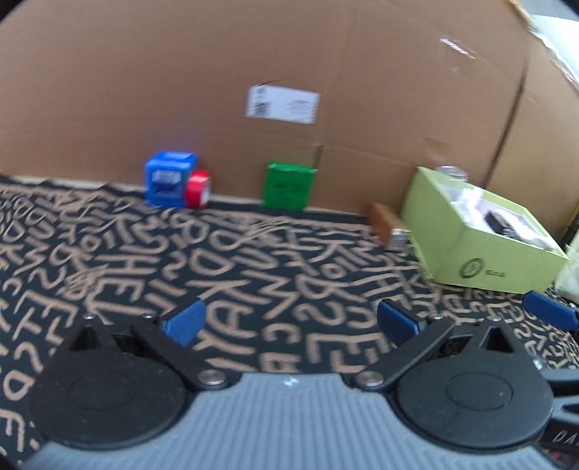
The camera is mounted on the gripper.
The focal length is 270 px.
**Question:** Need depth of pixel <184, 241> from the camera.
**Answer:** 26.3 centimeters.

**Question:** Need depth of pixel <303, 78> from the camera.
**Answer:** 28.8 centimeters.

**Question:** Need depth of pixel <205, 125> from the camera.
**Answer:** 30.8 centimeters.

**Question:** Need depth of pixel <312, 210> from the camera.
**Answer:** 38.7 centimeters.

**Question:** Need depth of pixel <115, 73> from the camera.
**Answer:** 24.2 centimeters.

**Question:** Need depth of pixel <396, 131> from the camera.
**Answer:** 34.1 centimeters.

